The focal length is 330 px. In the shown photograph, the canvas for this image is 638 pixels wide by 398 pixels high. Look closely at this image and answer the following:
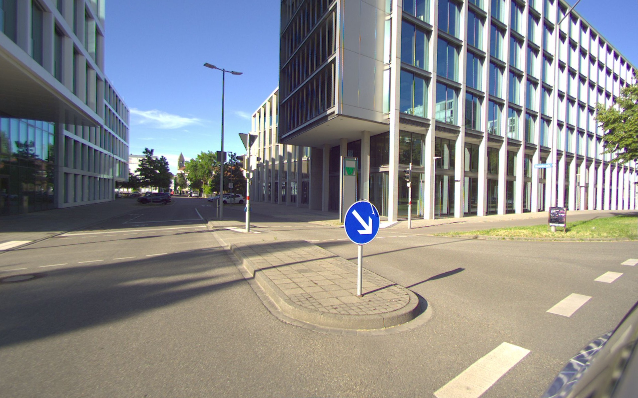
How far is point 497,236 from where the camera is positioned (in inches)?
560

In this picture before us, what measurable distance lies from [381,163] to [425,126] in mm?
4479

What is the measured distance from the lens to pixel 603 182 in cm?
4901

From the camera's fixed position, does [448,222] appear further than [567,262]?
Yes

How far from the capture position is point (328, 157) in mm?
33969

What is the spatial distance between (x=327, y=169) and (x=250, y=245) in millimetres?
25670

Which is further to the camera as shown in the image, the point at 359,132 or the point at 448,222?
the point at 359,132

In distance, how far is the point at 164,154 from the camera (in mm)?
55964

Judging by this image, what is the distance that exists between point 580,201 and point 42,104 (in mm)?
62607

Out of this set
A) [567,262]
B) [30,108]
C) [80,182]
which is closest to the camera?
[567,262]

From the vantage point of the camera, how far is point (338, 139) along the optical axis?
3214 centimetres

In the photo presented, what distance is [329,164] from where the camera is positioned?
38.9 meters

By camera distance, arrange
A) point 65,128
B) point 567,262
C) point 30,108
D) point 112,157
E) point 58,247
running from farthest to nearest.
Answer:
point 112,157 → point 65,128 → point 30,108 → point 58,247 → point 567,262

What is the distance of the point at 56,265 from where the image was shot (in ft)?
23.4

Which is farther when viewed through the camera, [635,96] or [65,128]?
[65,128]

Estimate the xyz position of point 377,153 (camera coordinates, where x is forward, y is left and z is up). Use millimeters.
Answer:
(28092, -5369, 3461)

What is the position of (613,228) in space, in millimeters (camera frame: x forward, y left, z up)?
(16133, -14611, -1561)

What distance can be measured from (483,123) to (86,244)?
1208 inches

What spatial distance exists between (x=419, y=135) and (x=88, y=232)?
25.2 metres

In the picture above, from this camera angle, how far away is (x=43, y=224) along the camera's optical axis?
16.1 metres

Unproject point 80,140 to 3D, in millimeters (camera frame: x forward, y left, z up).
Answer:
(36204, 25701, 5817)

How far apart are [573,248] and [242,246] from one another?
10127 mm

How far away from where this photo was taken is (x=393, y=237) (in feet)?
41.8
